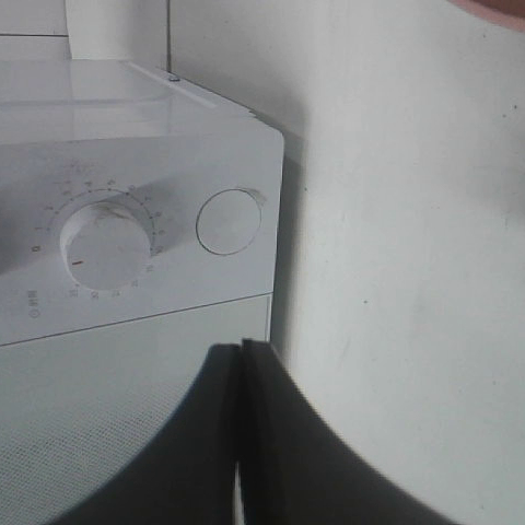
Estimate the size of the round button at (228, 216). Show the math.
Real size ~ 3.5 cm
Endpoints: (228, 189), (228, 254)
Size in the image = 254 - 189 = 65 px
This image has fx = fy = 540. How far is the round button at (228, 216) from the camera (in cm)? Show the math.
Distance = focal length * real size / size in the image = 540 * 3.5 / 65 = 29.1 cm
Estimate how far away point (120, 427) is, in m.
0.301
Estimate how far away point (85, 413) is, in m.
0.289
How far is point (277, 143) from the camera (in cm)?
27.3
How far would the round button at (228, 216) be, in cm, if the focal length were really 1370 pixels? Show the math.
Distance = focal length * real size / size in the image = 1370 * 3.5 / 65 = 73.8 cm
